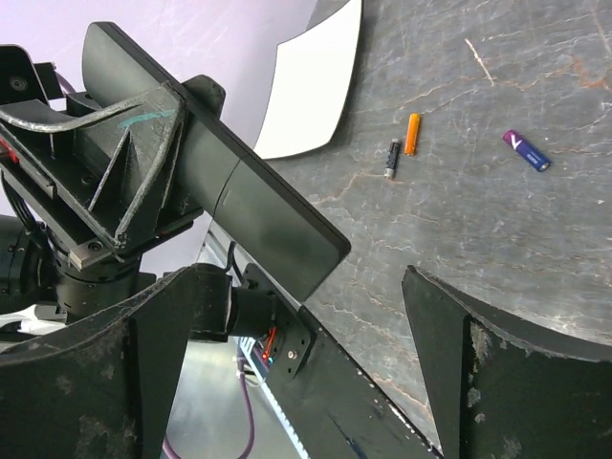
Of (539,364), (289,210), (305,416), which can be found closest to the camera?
(539,364)

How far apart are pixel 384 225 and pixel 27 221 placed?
303 mm

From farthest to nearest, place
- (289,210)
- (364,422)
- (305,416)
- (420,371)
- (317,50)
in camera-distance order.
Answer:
(317,50)
(305,416)
(364,422)
(420,371)
(289,210)

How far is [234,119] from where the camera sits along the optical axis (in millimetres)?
693

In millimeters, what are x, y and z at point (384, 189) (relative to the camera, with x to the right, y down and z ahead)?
(86, -43, 401)

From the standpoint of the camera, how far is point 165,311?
0.12 meters

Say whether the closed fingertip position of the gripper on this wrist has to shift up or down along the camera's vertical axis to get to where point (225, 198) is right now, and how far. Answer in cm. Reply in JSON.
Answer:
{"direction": "up", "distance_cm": 3.1}

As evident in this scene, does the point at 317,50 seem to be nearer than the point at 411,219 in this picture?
No

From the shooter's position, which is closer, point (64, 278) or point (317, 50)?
point (64, 278)

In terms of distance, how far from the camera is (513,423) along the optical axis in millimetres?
74

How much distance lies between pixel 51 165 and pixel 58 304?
0.449 feet

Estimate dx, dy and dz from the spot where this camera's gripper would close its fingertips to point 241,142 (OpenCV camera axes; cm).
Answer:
(-2.3, -5.4, 0.3)

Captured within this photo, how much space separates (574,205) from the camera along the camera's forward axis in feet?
0.84

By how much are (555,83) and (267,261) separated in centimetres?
27.4

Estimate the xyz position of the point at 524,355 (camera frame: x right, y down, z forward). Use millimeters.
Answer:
(42, 24, 70)

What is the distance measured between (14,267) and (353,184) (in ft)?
1.08

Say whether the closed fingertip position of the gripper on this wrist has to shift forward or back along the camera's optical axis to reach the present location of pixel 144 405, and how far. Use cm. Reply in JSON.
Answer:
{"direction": "back", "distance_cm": 4.9}

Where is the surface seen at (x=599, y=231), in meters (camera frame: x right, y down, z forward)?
(0.192, 0.001, 0.241)

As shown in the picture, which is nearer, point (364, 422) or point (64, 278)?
point (64, 278)

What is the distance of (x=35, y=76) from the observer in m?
0.23

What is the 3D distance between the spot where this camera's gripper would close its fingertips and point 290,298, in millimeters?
347

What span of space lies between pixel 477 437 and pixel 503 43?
0.35m

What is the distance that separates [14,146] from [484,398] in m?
0.23

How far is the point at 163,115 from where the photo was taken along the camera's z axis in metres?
0.15

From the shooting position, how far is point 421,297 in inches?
5.07

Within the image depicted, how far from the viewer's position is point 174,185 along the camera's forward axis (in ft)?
0.61

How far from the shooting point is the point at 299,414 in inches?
16.65
